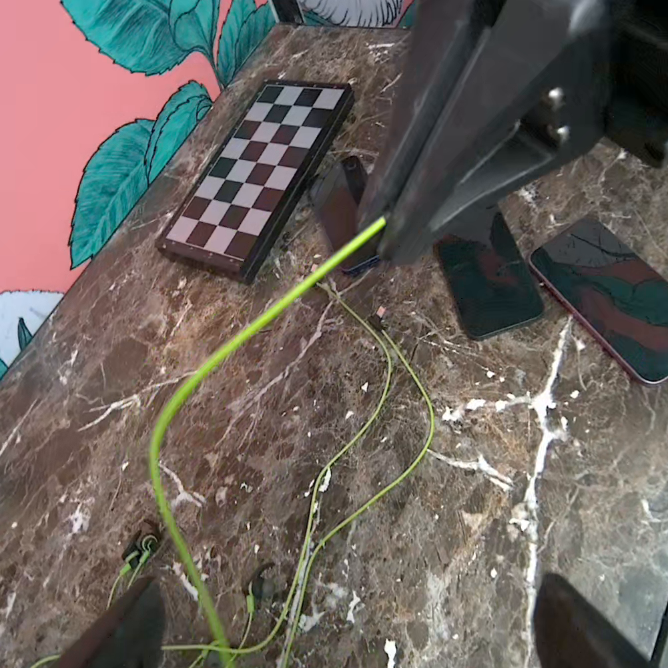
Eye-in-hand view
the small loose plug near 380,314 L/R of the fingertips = right
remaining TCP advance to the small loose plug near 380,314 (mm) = 340
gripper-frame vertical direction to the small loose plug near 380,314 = down
